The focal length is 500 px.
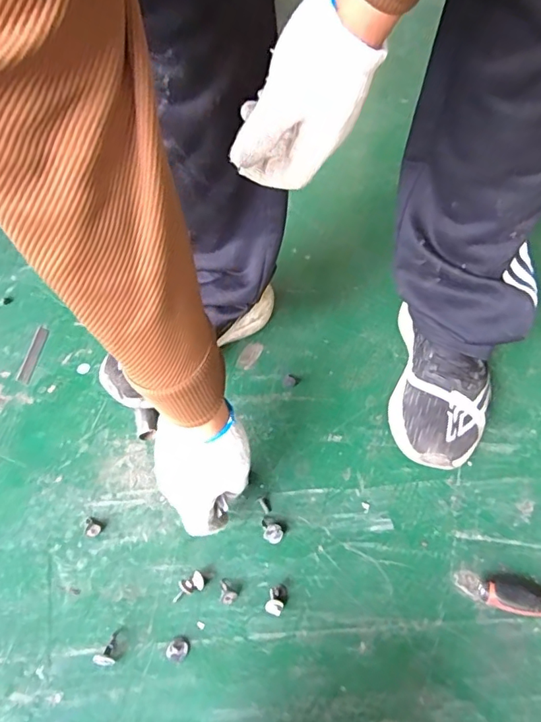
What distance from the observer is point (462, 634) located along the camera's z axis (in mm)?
470

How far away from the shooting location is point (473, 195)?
0.490 meters

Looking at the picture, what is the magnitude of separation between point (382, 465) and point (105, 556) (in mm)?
317

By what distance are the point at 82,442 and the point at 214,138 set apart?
0.384 m

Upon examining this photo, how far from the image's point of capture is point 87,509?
0.559m

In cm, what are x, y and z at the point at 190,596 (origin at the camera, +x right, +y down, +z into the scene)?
(-7.9, 23.4, 49.7)

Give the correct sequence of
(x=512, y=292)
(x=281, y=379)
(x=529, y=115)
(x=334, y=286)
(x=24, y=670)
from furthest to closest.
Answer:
(x=334, y=286)
(x=281, y=379)
(x=512, y=292)
(x=24, y=670)
(x=529, y=115)

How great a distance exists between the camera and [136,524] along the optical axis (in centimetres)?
54.7

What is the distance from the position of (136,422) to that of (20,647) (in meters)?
0.250

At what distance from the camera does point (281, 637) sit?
47.3 centimetres

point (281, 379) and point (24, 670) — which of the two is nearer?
point (24, 670)

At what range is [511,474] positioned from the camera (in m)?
0.568

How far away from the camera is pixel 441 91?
0.476 meters

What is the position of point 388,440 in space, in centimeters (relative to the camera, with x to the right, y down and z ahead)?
(14.0, 9.5, 59.7)

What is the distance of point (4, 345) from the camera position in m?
0.718

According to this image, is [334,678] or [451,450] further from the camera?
[451,450]

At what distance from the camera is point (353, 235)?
0.848m

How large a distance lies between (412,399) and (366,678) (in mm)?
284

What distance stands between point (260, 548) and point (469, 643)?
0.214m

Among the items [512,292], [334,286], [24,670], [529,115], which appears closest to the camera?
[529,115]

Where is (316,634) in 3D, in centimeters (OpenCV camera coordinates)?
(4.3, 25.9, 47.4)

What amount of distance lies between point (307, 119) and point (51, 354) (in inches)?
19.87

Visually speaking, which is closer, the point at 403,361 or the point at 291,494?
the point at 291,494
